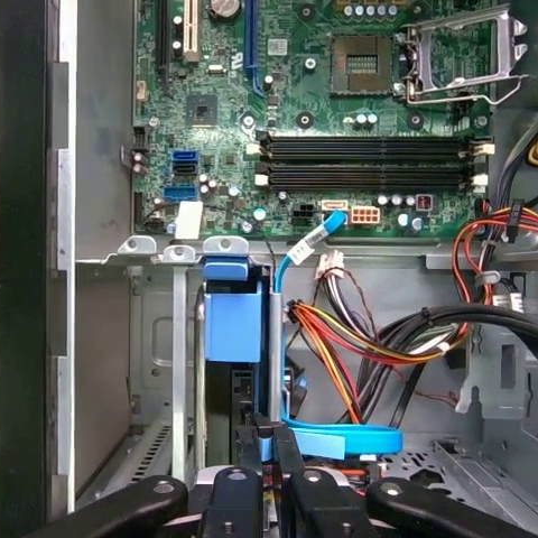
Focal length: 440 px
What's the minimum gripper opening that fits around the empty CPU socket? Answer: Approximately 4.1 cm.
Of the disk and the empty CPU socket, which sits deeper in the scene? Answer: Probably the empty CPU socket.
